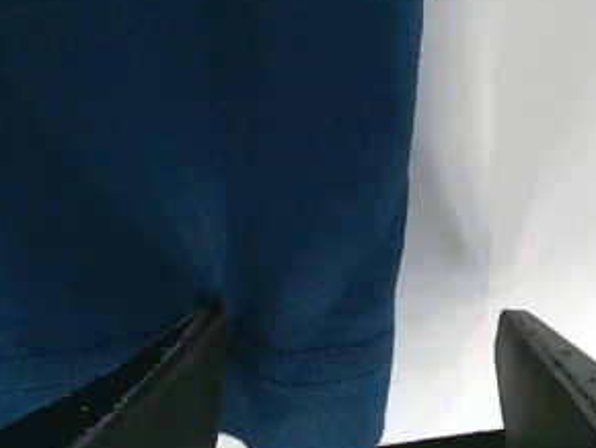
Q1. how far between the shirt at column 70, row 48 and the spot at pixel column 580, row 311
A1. 0.111 m.

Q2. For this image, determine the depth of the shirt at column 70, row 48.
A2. 0.127 m.

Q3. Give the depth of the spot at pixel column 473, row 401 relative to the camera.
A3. 0.174 m.

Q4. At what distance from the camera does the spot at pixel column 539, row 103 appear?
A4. 0.141 m.

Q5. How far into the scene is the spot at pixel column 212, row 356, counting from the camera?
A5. 0.137 m.

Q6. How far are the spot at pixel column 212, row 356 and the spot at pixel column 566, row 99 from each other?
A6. 0.077 m.

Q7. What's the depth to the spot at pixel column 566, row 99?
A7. 0.141 m.

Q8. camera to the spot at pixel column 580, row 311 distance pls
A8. 0.164 m.

